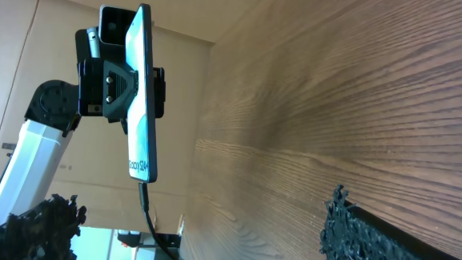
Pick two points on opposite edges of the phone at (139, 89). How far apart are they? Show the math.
Physical size ≈ 15.4 cm
Edges: (136, 11), (143, 181)
Size in the image = sqrt((143 - 136)^2 + (181 - 11)^2) = 170 px
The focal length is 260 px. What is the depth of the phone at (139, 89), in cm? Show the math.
Distance from the camera = focal length * physical size / size in the image = 260 * 15.4 / 170 = 23.6 cm
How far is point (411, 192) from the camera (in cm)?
24.3
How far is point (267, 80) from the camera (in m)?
0.557
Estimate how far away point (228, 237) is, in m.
0.601
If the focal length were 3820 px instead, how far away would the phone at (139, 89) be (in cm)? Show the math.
Distance from the camera = focal length * physical size / size in the image = 3820 * 15.4 / 170 = 346.0 cm
